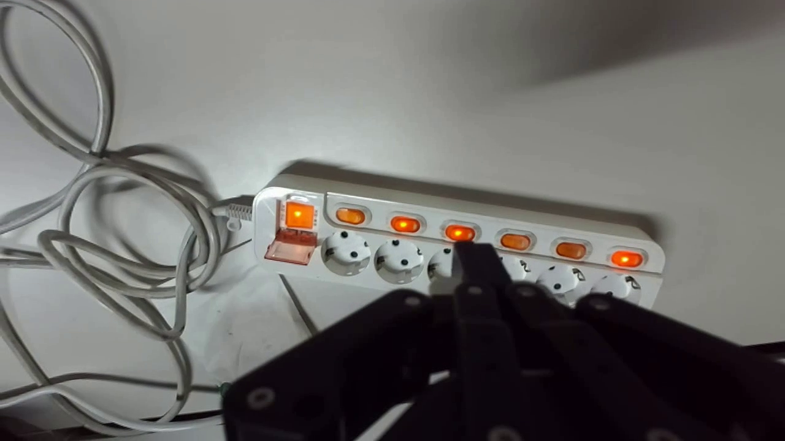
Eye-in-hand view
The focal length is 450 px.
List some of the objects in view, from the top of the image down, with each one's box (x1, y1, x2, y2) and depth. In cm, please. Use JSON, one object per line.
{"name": "white electrical cable", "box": [0, 0, 250, 436], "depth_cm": 42.2}
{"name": "white power strip", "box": [253, 175, 665, 308], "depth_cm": 34.7}

